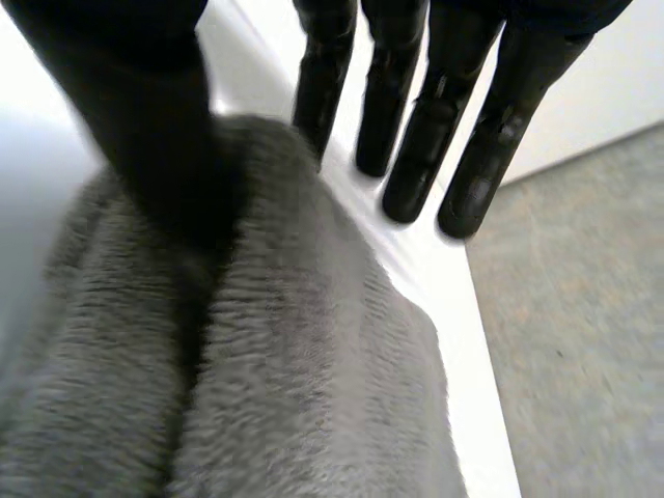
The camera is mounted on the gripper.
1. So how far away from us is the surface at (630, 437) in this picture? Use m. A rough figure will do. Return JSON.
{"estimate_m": 0.50}
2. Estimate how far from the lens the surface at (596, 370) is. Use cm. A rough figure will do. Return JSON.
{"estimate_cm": 56}
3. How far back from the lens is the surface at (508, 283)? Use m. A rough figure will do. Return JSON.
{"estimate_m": 0.71}
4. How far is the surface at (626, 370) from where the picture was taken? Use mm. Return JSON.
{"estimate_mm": 542}
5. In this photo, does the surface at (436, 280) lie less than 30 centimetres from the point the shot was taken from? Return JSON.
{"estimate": false}
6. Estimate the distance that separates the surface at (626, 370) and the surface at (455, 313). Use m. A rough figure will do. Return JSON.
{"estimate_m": 0.23}
